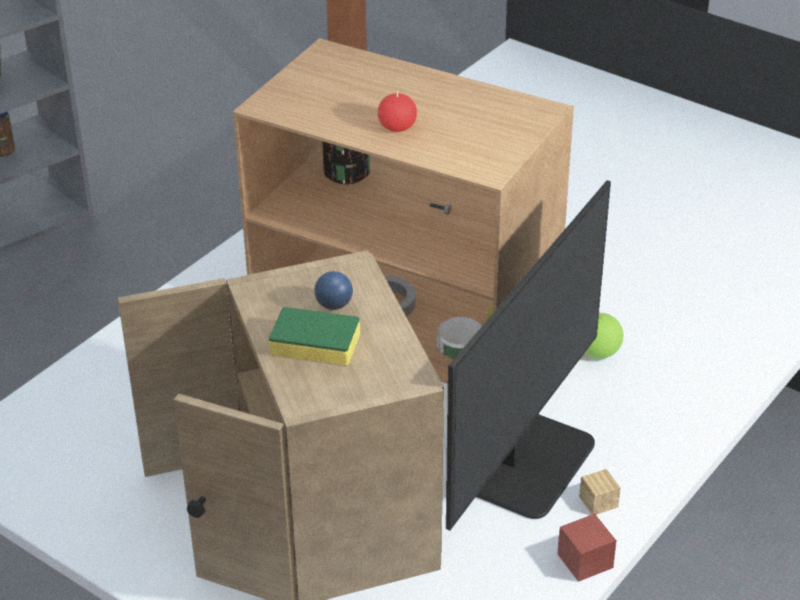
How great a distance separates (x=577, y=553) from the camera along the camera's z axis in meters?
2.35

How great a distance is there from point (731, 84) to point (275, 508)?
64.71 inches

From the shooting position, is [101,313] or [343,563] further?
[101,313]

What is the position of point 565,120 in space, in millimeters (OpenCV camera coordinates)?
(274, -297, 2604)

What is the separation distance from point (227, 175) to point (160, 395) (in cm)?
203.7

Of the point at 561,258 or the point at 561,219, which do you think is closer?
the point at 561,258

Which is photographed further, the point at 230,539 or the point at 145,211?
the point at 145,211

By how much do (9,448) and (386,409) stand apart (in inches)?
30.87

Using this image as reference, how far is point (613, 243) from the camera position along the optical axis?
3.05 meters

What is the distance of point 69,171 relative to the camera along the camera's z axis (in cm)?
427.2

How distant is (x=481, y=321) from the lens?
2.86 meters

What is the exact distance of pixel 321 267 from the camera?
2.39 metres

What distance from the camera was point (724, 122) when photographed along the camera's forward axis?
3392 mm

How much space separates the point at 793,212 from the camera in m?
3.13

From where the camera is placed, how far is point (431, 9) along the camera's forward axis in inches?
204.43

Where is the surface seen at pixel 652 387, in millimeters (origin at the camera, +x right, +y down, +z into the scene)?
(437, 151, 2721)

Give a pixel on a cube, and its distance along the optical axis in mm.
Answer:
[586,547], 2347 mm

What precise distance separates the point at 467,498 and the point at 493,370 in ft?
0.70

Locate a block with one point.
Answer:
(599, 492)
